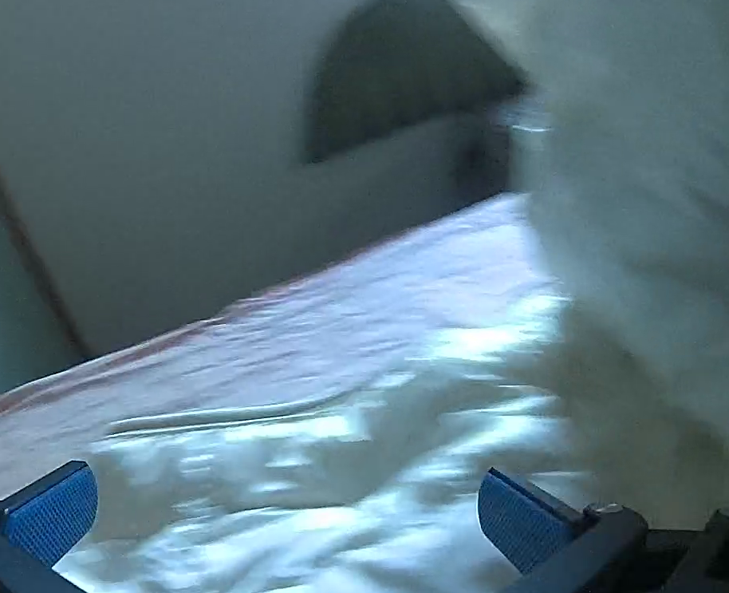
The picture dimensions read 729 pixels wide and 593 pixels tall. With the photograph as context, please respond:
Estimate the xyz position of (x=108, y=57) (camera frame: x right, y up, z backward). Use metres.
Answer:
(-0.589, 0.576, -1.231)

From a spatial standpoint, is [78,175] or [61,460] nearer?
[61,460]

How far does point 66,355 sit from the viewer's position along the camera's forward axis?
4.534 feet

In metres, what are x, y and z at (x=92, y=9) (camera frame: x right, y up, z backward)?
(-0.621, 0.694, -1.184)

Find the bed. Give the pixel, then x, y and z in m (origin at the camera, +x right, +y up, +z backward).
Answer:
[303,337], at (-0.050, -0.033, -0.485)

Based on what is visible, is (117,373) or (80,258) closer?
(117,373)

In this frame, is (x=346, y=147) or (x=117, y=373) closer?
(x=117, y=373)

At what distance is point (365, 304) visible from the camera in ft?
1.65

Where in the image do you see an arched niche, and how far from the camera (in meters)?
(383, 81), 1.329 meters

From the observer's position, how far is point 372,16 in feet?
4.19

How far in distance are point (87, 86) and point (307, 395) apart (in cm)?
119.0

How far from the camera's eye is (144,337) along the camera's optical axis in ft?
4.81

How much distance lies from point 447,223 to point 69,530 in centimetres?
54.0

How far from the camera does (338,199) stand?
1.43 metres

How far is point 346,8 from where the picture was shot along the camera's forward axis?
1283 mm

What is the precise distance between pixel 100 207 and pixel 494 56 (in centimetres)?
102.9

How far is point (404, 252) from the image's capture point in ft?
1.91

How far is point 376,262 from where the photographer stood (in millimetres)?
578

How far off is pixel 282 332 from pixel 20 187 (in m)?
1.15
